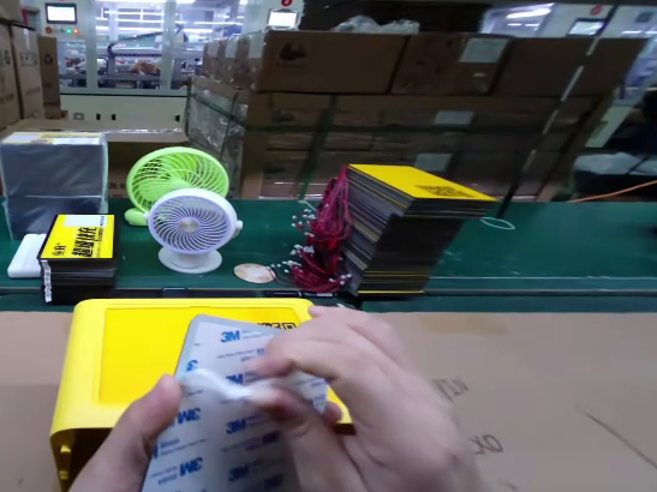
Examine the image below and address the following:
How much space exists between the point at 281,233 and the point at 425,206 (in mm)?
368

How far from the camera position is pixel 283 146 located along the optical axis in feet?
3.562

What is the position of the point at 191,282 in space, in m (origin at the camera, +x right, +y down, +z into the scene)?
(-0.214, 0.092, 0.648)

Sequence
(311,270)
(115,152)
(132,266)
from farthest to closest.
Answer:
(115,152)
(311,270)
(132,266)

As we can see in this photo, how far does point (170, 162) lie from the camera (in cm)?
72.8

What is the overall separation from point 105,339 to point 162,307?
0.216 ft

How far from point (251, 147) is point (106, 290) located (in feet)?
2.383

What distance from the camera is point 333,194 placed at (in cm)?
71.1

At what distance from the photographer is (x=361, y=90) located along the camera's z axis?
1.062 meters

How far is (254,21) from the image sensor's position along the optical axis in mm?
2972

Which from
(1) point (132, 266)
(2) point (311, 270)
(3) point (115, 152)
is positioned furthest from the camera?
(3) point (115, 152)

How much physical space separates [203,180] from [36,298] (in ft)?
1.466

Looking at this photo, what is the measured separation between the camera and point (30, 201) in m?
0.575

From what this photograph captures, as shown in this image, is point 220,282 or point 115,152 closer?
point 220,282

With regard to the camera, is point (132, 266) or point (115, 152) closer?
point (132, 266)

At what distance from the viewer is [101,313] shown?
0.314 meters

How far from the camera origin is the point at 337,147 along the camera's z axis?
1163 mm

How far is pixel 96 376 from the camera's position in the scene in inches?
10.42

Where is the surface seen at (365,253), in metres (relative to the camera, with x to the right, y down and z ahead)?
(0.051, 0.013, 0.702)

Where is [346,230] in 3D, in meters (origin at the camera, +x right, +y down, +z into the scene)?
(0.027, -0.034, 0.713)

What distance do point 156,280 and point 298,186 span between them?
707 millimetres

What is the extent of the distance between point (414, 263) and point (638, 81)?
27.540 feet
